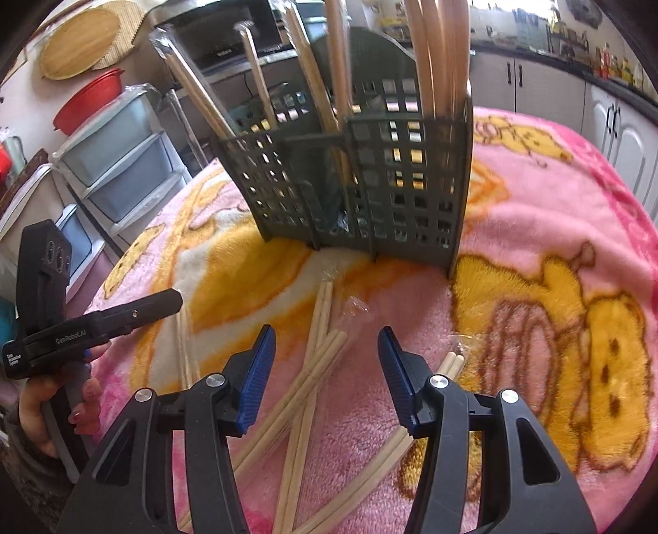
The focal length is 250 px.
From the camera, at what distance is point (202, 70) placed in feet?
1.735

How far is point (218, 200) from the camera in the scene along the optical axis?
334 mm

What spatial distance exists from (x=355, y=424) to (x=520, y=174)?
0.979 feet

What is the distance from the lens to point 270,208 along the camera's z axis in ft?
0.671

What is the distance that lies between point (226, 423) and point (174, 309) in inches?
6.88

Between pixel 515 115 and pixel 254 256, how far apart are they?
56.6 centimetres

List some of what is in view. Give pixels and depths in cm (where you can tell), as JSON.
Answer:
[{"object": "red bowl", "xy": [89, 101]}, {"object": "dark green slotted utensil caddy", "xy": [370, 185], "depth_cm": 14.1}]

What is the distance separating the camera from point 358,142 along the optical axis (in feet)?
0.396

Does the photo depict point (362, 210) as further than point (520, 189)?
No

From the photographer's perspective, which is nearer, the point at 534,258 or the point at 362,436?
the point at 362,436

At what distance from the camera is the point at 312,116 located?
160mm

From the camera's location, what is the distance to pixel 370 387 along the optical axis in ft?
0.421

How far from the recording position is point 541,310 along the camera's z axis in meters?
0.121

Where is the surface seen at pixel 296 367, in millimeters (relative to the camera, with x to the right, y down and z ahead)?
(-19, 60, 148)

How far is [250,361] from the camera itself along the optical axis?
91 mm

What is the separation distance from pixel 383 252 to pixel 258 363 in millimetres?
125

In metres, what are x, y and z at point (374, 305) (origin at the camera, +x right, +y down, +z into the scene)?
(0.032, 0.023, 0.162)

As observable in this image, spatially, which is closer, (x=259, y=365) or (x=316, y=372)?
(x=259, y=365)
